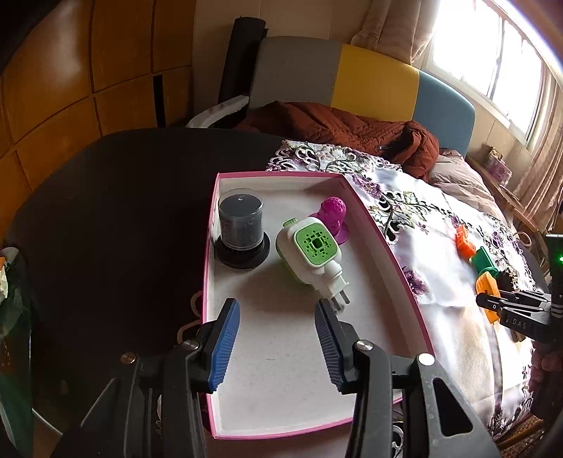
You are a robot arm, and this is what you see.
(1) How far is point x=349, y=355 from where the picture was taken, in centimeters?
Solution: 7 centimeters
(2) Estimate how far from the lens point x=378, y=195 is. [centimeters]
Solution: 34 centimeters
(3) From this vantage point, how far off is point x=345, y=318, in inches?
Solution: 7 inches
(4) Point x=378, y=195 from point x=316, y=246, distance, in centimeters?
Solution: 23 centimeters
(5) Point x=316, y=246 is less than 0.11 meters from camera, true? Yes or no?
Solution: no
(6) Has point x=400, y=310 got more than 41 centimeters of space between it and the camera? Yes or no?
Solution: no
